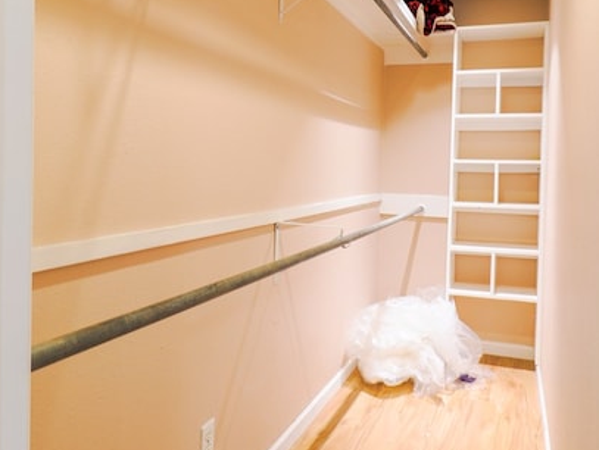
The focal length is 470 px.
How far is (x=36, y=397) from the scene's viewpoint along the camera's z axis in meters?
1.12

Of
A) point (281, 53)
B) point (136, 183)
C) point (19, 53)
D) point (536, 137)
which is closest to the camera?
point (19, 53)

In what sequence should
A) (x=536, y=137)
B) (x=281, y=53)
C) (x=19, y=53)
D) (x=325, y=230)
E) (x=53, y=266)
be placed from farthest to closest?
(x=536, y=137) > (x=325, y=230) > (x=281, y=53) > (x=53, y=266) > (x=19, y=53)

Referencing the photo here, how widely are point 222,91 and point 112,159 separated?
0.51 metres

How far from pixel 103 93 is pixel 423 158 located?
8.40 feet

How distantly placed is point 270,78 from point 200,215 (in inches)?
26.3

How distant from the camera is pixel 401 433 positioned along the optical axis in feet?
7.80

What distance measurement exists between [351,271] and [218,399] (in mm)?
1389

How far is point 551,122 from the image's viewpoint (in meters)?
2.42

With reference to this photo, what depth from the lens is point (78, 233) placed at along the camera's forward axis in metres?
1.18

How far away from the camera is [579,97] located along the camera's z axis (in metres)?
1.35

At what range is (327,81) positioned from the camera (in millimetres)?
2456

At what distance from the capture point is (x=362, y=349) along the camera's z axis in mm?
2929

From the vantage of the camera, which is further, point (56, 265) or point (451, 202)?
point (451, 202)

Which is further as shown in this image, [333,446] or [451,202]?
[451,202]

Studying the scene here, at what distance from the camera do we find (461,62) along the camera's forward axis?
10.4 feet

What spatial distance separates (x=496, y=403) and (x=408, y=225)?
1.33m

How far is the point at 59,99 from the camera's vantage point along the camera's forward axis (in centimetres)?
110

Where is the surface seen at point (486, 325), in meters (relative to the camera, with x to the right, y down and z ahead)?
(1.34, 0.72, 3.34)

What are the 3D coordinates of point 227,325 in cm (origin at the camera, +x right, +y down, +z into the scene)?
(-24, 34, 174)

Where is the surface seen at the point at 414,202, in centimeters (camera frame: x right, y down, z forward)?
(85, -17, 340)

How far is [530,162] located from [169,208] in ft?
7.67

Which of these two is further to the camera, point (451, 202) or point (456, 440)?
point (451, 202)
